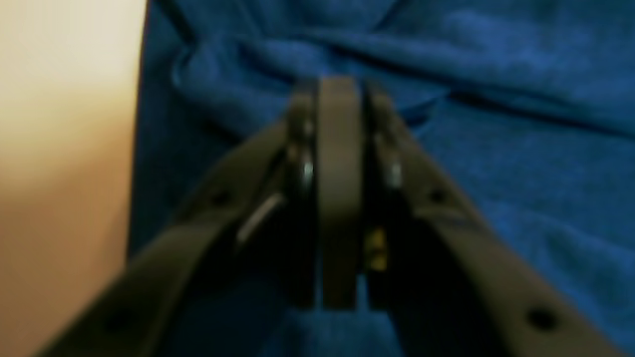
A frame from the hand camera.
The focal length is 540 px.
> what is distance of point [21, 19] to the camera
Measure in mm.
189 mm
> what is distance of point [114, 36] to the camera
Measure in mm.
184 mm
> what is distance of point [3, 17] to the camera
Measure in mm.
190 mm
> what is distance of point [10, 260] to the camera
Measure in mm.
186 mm
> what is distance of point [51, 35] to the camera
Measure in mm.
187 mm
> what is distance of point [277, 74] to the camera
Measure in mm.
175 mm
